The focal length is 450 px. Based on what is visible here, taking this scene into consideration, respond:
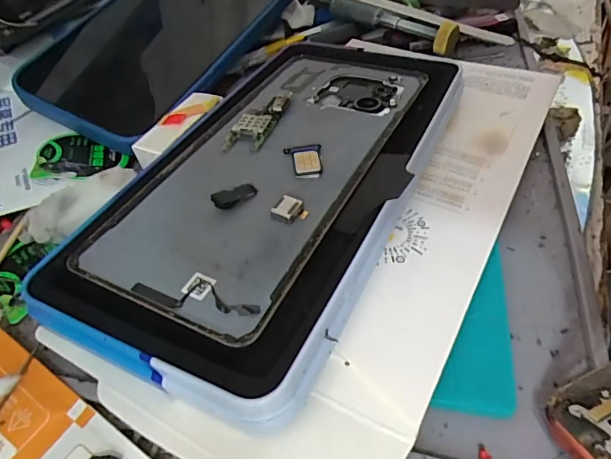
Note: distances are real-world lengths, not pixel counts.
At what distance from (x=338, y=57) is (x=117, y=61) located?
0.653 feet

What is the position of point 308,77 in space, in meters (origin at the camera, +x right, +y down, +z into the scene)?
(0.002, -0.077, 0.225)

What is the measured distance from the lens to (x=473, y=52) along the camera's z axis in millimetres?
272

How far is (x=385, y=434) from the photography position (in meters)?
0.11

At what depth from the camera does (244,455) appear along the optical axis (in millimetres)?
108

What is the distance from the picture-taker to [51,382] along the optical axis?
135 mm

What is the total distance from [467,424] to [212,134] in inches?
5.73

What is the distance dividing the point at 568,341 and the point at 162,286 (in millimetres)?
127

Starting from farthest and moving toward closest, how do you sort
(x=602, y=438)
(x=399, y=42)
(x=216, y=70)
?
(x=399, y=42)
(x=216, y=70)
(x=602, y=438)

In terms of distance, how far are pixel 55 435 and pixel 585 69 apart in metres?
0.30

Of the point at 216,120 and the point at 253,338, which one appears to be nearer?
the point at 253,338

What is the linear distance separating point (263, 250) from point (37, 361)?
0.08 m

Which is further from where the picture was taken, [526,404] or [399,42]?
[399,42]

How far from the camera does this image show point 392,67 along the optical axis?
22.1cm

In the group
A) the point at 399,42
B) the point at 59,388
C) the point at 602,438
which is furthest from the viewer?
the point at 399,42

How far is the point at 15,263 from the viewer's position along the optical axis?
6.78 inches

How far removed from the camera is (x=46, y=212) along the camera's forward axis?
0.17m

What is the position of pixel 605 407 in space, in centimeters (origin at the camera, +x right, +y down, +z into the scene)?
(7.9, 4.7, 11.7)

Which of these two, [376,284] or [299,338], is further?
[376,284]

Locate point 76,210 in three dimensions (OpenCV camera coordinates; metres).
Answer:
(-0.088, -0.007, 0.171)

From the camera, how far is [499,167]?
0.18 m

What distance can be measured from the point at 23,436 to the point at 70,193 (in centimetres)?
9.1

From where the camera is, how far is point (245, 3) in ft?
0.98
